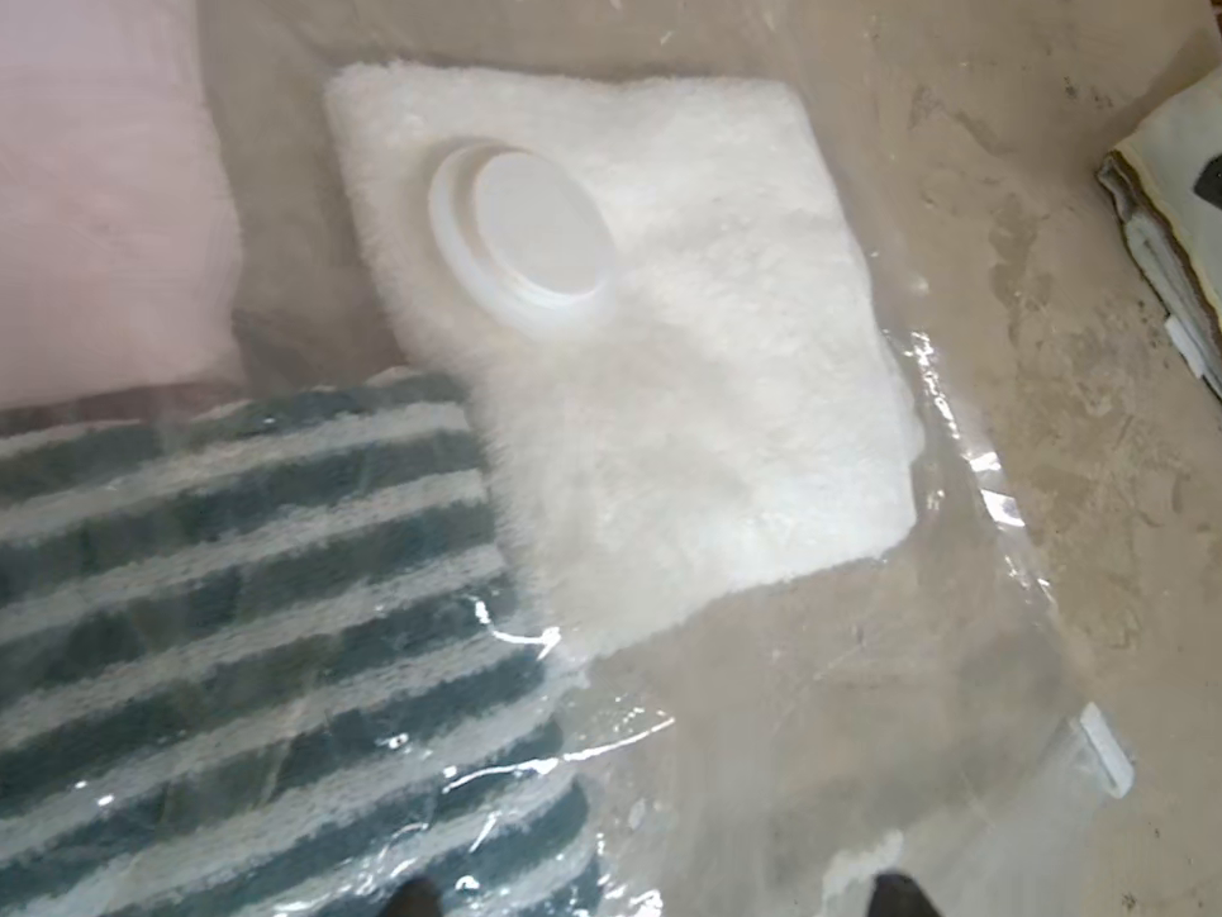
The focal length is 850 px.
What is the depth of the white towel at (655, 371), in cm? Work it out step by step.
Actual size ≈ 14.6 cm
Endpoints: (548, 78), (737, 591)
Size in the image = √((737 - 548)² + (591 - 78)²) = 547 px
Distance from the camera = focal length · actual size / size in the image = 850 · 14.6 / 547 = 22.7 cm
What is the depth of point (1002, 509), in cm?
34.7
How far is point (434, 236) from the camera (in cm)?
20.0
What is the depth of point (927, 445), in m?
0.332
